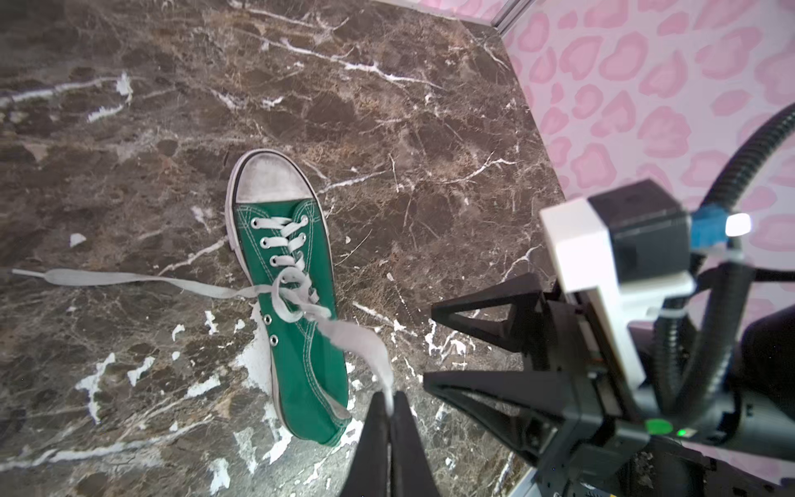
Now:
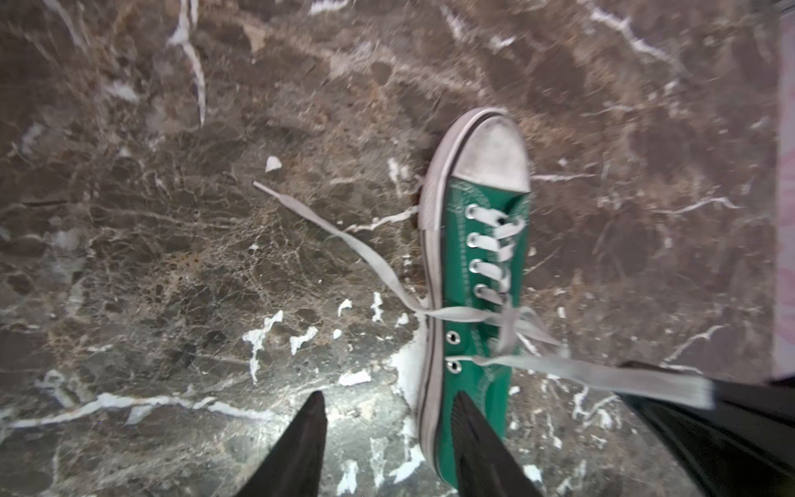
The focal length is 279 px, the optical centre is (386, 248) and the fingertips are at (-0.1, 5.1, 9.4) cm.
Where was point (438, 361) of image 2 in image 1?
[268, 343]
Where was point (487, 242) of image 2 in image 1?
[277, 240]
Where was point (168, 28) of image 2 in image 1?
out of view
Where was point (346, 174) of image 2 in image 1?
[153, 228]
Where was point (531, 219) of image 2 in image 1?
[338, 216]
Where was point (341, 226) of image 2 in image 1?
[157, 269]
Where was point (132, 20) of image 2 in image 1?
out of view
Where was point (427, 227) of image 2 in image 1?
[234, 247]
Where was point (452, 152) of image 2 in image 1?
[232, 187]
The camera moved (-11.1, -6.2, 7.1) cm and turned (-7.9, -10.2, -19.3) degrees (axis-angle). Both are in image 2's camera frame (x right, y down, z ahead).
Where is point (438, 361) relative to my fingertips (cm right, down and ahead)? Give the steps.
Match in image 1: (268, 343)
Lens distortion: small
Without the rotation = (268, 343) rotated by (7.9, 10.2, 19.3) degrees = (308, 266)
Parallax in x = 308 − 438 = -130 px
Pixels from centre = 308 − 386 = -78 px
Depth = (focal length × move right − pixels from centre × move ahead) / parallax = (279 × (-11.1) − (-78) × 7.1) / (-130) = (-3096.9 − (-553.8)) / (-130) = -2543.1 / (-130) = 19.6 cm
Right of the camera ≈ 3.7 cm
Down from the camera ≈ 7.5 cm
From the fingertips = (right, down, depth) − fingertips = (3.7, 7.5, 19.6) − (-0.1, 5.1, 9.4) = (3.8, 2.4, 10.2) cm
Between the fingers? no
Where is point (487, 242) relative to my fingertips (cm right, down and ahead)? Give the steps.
Match in image 1: (277, 240)
Lens distortion: small
Without the rotation = (277, 240) rotated by (7.9, 10.2, 19.3) degrees = (343, 176)
Parallax in x = 343 − 487 = -144 px
Pixels from centre = 343 − 386 = -43 px
Depth = (focal length × move right − pixels from centre × move ahead) / parallax = (279 × (-11.1) − (-43) × 7.1) / (-144) = (-3096.9 − (-305.3)) / (-144) = -2791.6 / (-144) = 19.4 cm
Right of the camera = (x − centre x) × depth / focal length = (487 − 386) × 19.4 / 279 = 7.0 cm
Down from the camera = (y − centre y) × depth / focal length = (242 − 248) × 19.4 / 279 = -0.4 cm
From the fingertips = (right, down, depth) − fingertips = (7.0, -0.4, 19.4) − (-0.1, 5.1, 9.4) = (7.1, -5.5, 10.0) cm
Between the fingers? no
